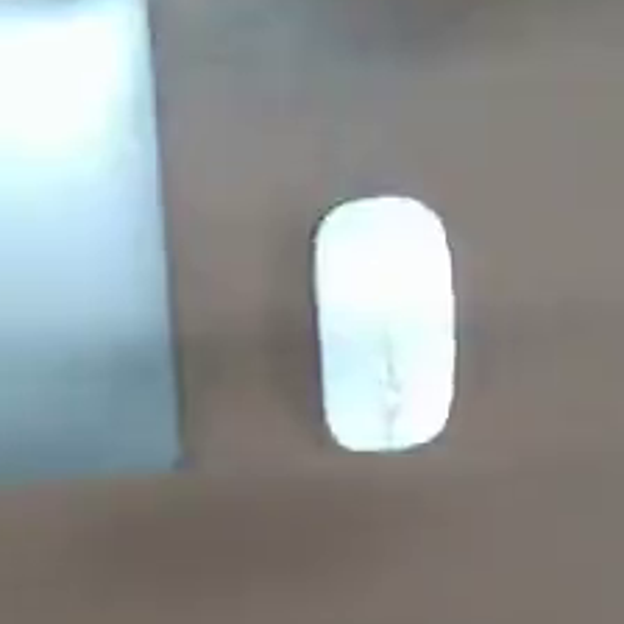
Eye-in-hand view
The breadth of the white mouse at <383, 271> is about 60 millimeters.
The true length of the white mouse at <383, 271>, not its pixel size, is 111 millimeters.
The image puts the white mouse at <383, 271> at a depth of 466 millimeters.
